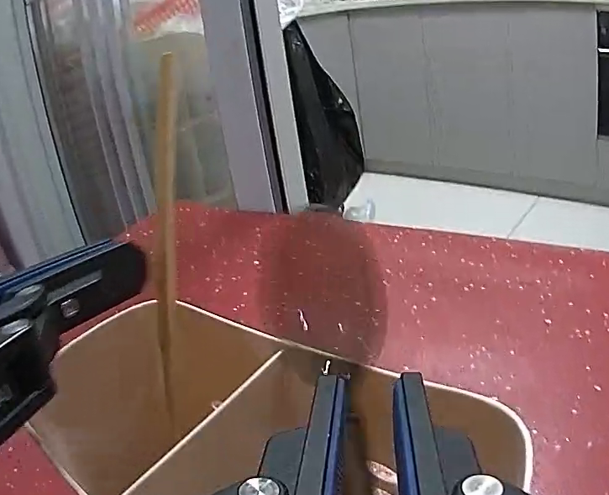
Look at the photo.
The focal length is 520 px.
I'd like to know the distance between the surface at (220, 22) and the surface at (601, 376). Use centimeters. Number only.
52.5
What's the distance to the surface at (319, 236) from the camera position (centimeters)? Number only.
54.4
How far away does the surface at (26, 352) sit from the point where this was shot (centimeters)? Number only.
10.2
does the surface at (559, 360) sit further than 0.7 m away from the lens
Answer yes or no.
No.
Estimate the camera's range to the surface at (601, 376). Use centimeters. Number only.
28.4
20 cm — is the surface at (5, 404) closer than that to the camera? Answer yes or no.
Yes.
